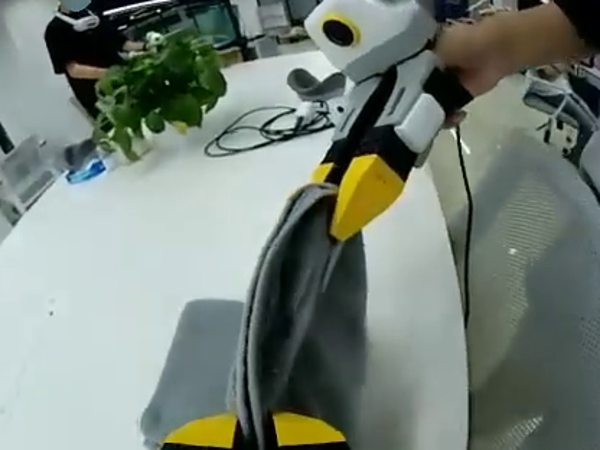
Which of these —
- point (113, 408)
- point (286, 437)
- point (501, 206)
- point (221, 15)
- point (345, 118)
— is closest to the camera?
point (286, 437)

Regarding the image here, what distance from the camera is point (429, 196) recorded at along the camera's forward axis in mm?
443

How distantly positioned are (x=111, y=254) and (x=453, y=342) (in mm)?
526

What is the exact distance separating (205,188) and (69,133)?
117.38 inches

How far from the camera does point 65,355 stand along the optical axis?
1.008ft

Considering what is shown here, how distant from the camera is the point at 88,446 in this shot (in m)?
0.209

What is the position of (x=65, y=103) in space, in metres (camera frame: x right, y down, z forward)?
(-2.234, -1.343, 2.207)

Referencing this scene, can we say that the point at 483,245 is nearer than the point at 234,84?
Yes

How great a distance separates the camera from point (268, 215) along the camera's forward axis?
18.07 inches

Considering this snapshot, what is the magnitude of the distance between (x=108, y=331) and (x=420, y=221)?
17.82 inches

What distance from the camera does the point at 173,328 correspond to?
32.6 cm

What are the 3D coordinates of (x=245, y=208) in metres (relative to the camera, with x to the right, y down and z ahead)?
(-0.086, -0.027, 0.483)

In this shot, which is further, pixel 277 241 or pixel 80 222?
pixel 80 222

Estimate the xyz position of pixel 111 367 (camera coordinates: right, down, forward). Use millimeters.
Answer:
(-228, 166, 290)

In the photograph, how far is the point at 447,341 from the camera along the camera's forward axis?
270 mm

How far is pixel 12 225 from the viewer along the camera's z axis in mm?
1751

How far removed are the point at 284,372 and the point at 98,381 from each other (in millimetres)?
306

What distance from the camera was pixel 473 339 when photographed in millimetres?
268

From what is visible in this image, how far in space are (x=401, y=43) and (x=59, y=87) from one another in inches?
130.19

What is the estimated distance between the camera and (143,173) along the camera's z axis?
2.233ft

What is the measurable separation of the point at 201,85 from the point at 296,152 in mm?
271

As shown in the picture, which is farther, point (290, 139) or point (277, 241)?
point (290, 139)

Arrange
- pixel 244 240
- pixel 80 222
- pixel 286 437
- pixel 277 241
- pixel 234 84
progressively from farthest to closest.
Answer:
pixel 234 84 → pixel 80 222 → pixel 244 240 → pixel 277 241 → pixel 286 437
